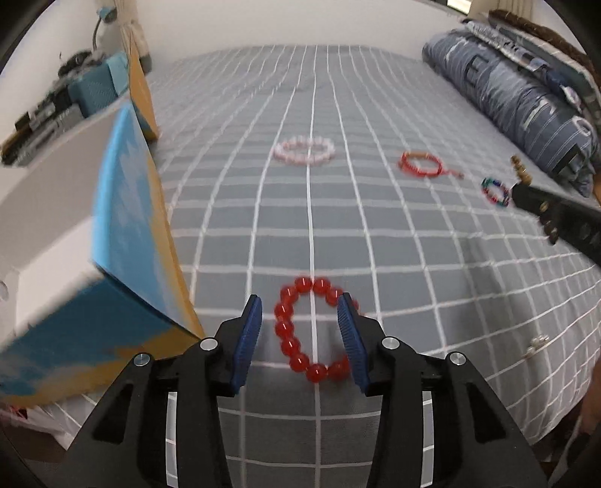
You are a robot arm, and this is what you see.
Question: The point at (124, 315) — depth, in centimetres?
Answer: Its depth is about 7.5 centimetres.

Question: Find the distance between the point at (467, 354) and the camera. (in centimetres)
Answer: 13.2 centimetres.

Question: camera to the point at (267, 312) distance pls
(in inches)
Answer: I'd say 6.4 inches.

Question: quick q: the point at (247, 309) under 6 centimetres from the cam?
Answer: no

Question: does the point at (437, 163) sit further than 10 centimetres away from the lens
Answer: yes

